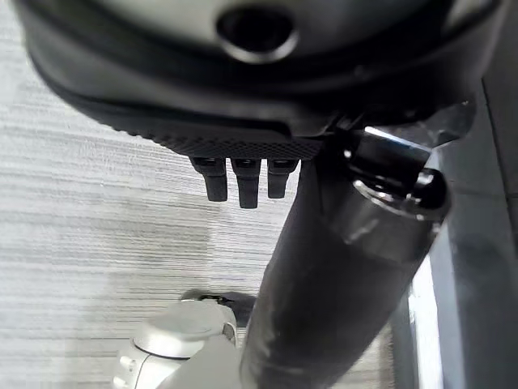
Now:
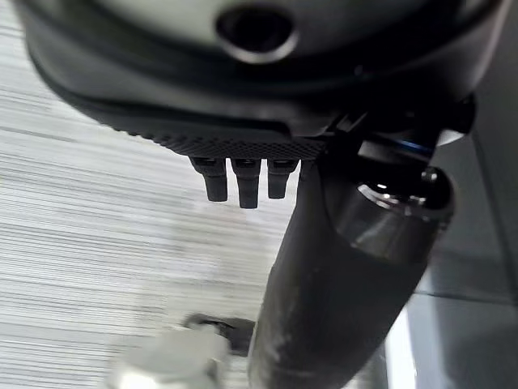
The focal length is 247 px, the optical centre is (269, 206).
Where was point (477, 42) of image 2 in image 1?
on the gripper
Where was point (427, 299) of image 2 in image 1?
hidden
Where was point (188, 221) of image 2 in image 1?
hidden
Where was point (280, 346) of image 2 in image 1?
on the gripper
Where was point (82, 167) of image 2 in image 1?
hidden
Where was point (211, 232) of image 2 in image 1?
hidden
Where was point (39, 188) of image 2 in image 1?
hidden
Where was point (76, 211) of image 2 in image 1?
hidden
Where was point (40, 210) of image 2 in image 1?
hidden
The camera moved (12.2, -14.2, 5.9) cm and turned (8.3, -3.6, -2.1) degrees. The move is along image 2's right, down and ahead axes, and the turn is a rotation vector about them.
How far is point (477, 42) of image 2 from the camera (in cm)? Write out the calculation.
Match in image 1: it moves with the camera, so can't triangulate
Depth: about 4.7 cm
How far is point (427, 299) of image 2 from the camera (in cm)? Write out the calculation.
Match in image 1: hidden, so can't triangulate
Depth: about 48.9 cm
